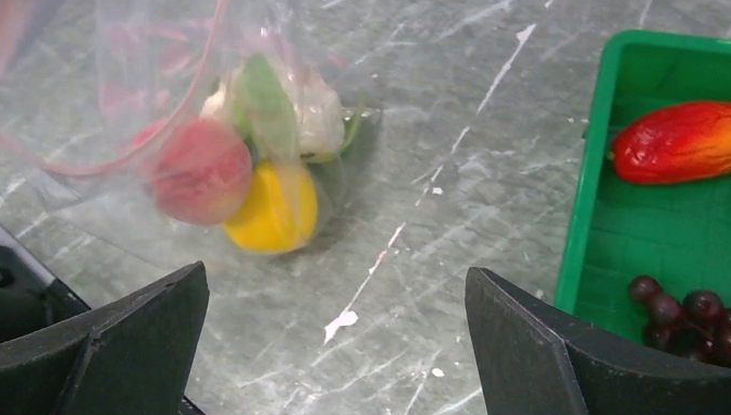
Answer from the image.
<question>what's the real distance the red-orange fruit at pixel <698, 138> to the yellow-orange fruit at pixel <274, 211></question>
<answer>28.9 cm</answer>
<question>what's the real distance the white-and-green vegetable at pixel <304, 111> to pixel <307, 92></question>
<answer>1.9 cm</answer>
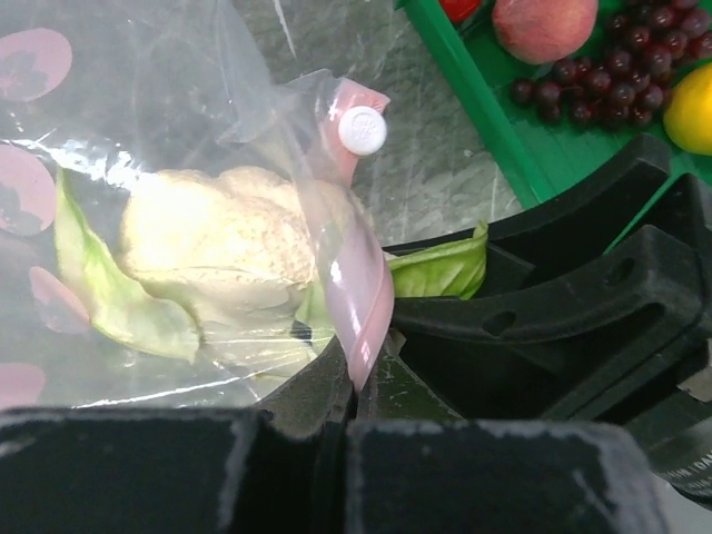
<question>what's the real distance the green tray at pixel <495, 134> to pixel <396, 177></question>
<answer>8.5 cm</answer>
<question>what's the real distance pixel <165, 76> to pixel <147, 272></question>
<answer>26.8 cm</answer>
